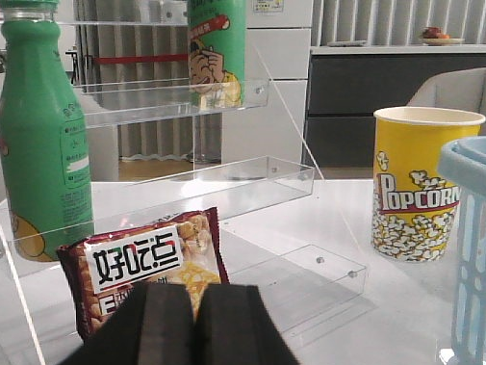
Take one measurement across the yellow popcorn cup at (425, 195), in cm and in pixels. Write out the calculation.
Actual size ≈ 19.4 cm
Endpoints: (422, 261), (430, 108)
Apparent size = √((430 − 422)² + (261 − 108)²) = 153 px
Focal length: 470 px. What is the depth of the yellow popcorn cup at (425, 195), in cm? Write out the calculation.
Distance from the camera = focal length × actual size ÷ apparent size = 470 × 19.4 ÷ 153 = 59.6 cm
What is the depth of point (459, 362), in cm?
39.7
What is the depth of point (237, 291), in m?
0.109
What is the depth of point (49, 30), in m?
0.338
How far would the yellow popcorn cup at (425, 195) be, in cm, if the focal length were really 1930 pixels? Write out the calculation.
Distance from the camera = focal length × actual size ÷ apparent size = 1930 × 19.4 ÷ 153 = 244.7 cm
